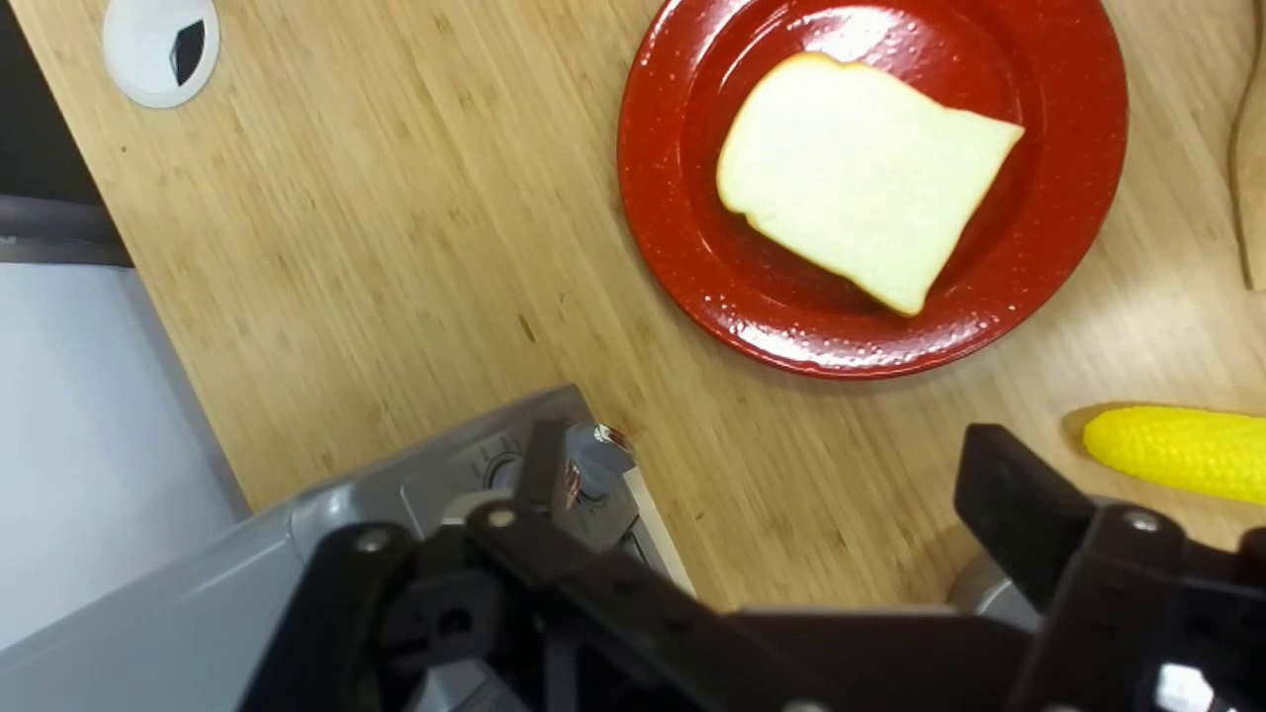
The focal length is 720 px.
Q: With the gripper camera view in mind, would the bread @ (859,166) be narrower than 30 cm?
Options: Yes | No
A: Yes
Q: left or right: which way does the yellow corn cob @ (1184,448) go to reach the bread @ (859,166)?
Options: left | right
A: left
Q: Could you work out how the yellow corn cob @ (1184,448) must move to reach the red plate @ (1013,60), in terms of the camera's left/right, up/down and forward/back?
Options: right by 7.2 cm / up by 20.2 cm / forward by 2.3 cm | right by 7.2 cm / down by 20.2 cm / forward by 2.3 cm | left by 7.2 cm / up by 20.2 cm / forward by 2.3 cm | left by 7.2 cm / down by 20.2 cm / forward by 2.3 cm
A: left by 7.2 cm / up by 20.2 cm / forward by 2.3 cm
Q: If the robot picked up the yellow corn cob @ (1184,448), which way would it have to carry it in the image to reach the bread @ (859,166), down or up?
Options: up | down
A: up
